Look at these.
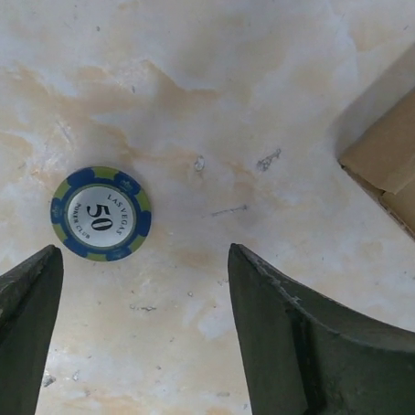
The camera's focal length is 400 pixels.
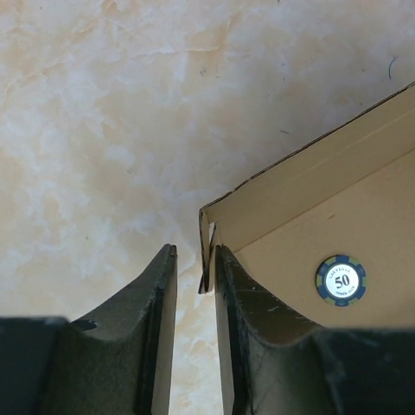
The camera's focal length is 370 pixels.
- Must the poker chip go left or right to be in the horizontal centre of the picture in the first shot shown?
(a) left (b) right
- (b) right
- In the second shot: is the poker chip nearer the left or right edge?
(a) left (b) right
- (b) right
